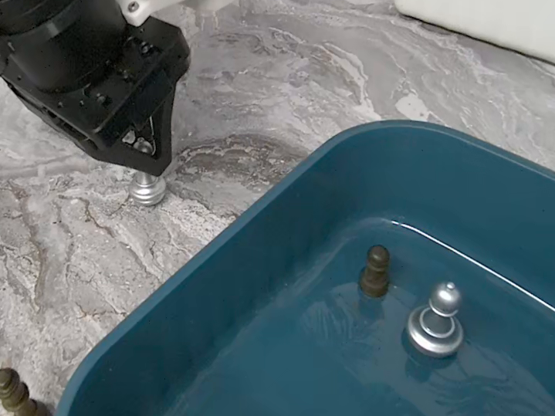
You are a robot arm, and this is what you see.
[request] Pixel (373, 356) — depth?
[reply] Close to 27.5 cm.
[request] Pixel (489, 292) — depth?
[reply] Close to 30.0 cm.
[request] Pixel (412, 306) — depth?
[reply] Close to 29.3 cm.
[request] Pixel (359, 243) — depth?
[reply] Close to 31.9 cm.
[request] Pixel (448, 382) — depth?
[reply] Close to 26.9 cm.
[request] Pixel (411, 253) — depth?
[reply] Close to 31.5 cm.
